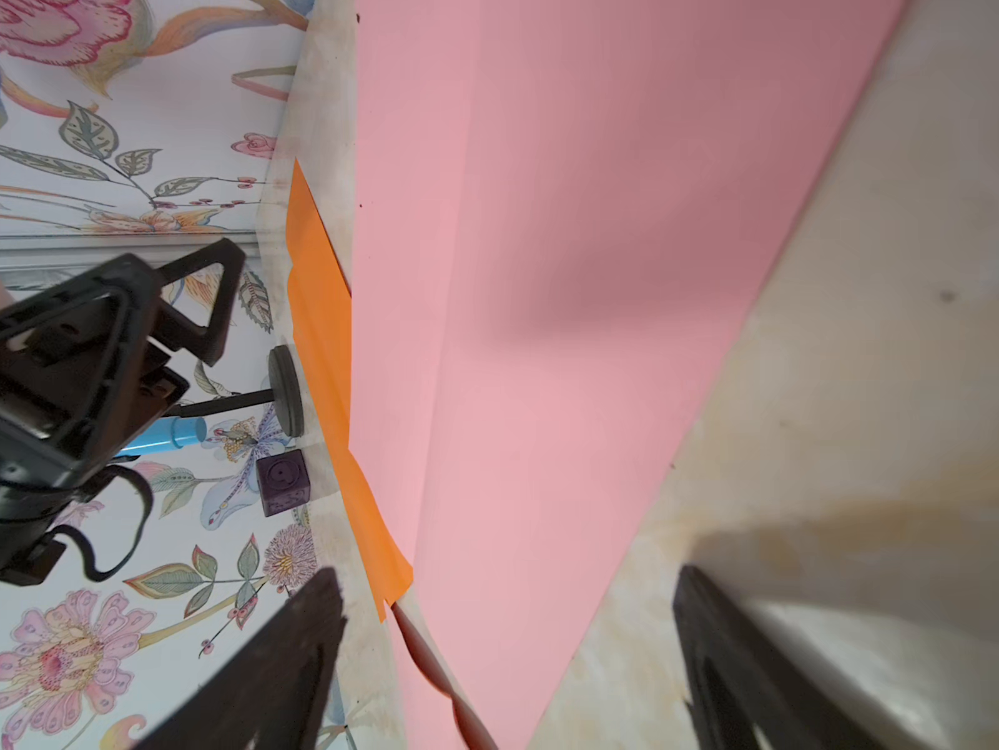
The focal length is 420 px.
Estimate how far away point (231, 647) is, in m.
0.610
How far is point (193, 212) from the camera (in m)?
0.513
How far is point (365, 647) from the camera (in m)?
0.425
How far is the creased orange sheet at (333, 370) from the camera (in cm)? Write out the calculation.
Real size ≈ 32.7 cm
Opposite edges: (291, 182), (387, 605)
Size in pixels = √((387 − 291)² + (605 − 182)²) = 434 px
Depth = focal length × real size ÷ size in pixels = 420 × 32.7 ÷ 434 = 31.6 cm
